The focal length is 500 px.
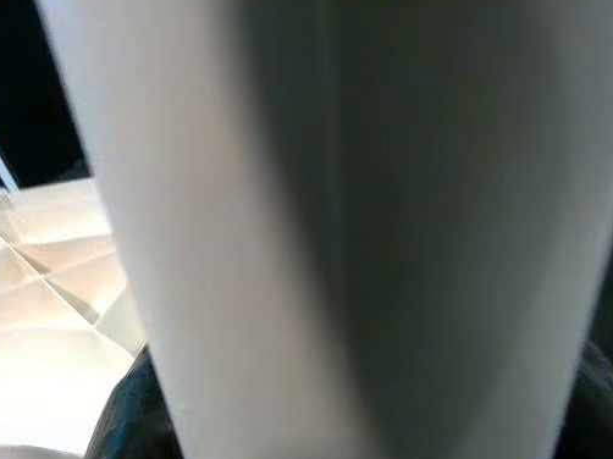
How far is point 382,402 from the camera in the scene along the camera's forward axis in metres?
0.056

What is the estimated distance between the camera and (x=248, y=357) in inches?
2.18

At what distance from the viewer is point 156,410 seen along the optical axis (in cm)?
6.3

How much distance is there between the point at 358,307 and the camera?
0.051 m

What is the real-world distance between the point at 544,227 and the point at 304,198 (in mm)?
27

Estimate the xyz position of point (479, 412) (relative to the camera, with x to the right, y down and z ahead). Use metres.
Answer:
(0.020, 0.022, 0.060)

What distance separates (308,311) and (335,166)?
0.051ft

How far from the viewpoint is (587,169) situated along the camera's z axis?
0.186 ft

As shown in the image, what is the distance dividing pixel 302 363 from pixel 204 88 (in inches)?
1.20

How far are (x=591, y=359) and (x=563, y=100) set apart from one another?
0.037 meters

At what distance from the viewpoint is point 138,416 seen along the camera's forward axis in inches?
2.45

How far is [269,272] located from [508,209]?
2.6 centimetres

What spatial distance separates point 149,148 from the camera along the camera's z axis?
5.1 cm

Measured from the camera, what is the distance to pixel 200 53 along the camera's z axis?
0.046m

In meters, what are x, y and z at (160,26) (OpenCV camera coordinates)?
(-0.014, -0.019, 0.046)

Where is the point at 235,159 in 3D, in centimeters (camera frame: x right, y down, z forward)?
(-0.7, -0.7, 4.8)

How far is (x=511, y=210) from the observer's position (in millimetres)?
52
